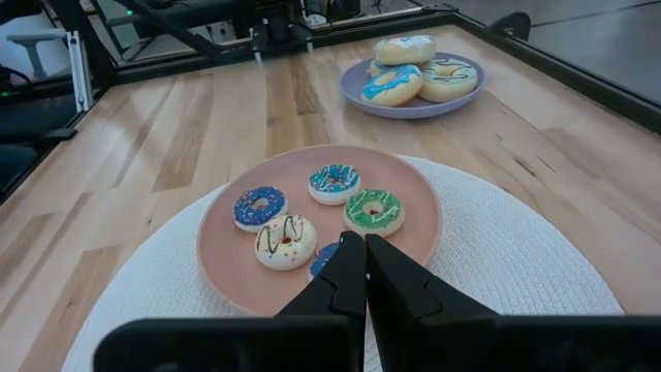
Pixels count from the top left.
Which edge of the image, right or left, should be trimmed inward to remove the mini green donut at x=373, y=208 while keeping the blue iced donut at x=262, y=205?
Right.

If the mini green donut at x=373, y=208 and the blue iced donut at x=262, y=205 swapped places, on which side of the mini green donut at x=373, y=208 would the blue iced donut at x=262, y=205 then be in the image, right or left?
Right.

